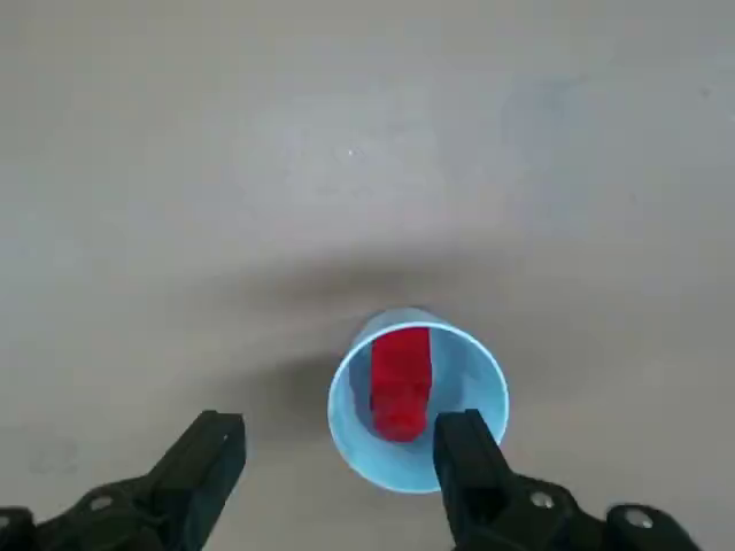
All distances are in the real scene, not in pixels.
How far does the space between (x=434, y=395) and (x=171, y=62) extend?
237mm

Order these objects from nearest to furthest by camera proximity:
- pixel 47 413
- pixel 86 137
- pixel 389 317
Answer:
pixel 389 317
pixel 86 137
pixel 47 413

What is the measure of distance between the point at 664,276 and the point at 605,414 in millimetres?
93

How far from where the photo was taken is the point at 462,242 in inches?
10.30

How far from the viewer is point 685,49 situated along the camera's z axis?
250 mm

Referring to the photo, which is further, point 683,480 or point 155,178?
point 683,480

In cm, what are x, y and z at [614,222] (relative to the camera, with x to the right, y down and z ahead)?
(14.5, -3.5, 26.2)

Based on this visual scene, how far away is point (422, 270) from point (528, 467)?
0.475 feet

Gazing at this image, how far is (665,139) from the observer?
25.6 centimetres

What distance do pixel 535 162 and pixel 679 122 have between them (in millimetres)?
86

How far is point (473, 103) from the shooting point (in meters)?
0.252

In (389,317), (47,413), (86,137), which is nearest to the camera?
(389,317)

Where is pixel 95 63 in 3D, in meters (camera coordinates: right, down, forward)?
(-0.154, -0.121, 0.246)

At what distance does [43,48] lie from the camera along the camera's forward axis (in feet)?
0.802

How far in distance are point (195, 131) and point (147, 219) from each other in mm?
58

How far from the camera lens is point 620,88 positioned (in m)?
0.252

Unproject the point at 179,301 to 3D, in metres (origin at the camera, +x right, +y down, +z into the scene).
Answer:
(-0.114, 0.013, 0.264)

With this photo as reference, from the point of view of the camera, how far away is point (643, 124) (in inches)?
10.03

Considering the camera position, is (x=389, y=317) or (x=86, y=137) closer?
(x=389, y=317)

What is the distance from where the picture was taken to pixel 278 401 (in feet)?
0.894

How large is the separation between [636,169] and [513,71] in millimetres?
92

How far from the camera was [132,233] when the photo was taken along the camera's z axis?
0.258m

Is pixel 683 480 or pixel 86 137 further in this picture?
pixel 683 480
